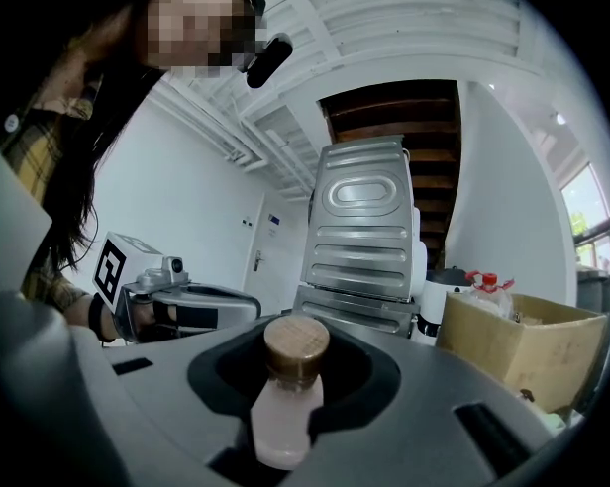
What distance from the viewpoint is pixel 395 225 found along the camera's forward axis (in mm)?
552

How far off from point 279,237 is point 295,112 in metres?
1.99

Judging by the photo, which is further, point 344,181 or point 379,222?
point 344,181

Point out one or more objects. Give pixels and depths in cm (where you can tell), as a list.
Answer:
- round wooden cap (295, 343): 7.4 cm
- small pale pink bottle (285, 415)

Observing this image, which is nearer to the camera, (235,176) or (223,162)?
(223,162)

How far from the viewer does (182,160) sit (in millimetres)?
1239

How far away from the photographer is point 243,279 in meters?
2.05

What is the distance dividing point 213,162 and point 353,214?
1.87 meters

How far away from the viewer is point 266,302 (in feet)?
8.15

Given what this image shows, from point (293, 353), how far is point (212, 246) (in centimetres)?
194.1

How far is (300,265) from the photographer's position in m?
3.37

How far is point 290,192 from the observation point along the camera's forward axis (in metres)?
2.63

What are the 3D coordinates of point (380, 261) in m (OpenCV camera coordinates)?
(0.297, 0.071, 0.548)

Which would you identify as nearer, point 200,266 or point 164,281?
point 164,281

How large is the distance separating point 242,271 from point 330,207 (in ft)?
5.85

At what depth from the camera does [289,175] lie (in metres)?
2.40

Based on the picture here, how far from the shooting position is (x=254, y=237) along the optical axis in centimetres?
221.5

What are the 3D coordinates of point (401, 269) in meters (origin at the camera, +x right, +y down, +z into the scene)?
(0.364, 0.098, 0.504)
